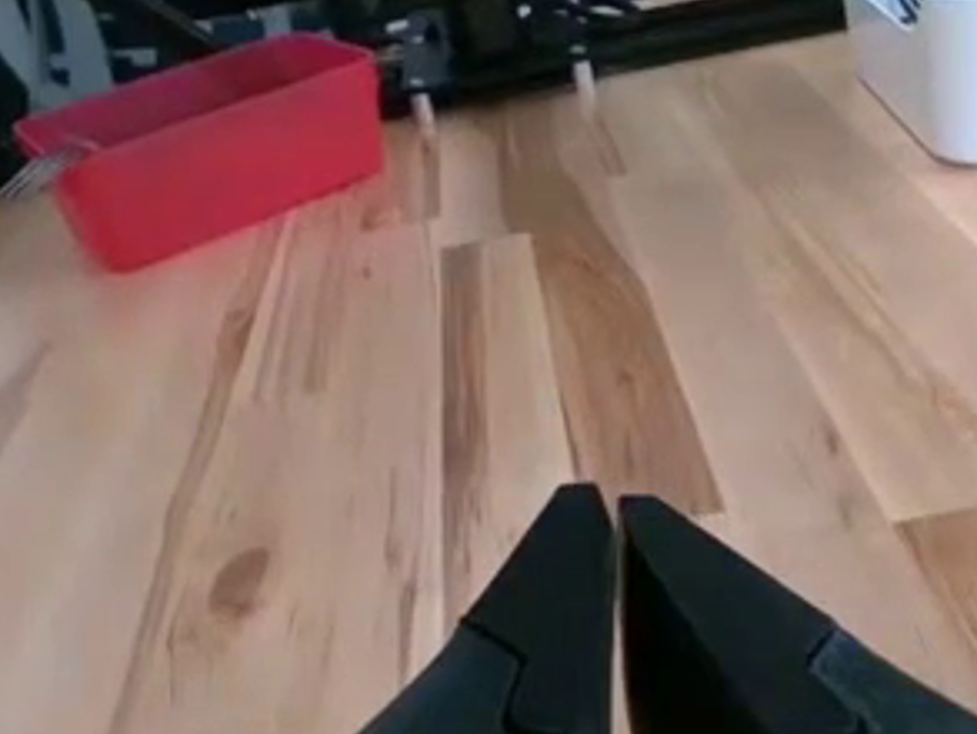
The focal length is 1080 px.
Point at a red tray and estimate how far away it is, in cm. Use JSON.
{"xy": [231, 135], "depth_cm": 57.3}
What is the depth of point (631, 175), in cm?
57.1
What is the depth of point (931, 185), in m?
0.497
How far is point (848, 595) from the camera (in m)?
0.294
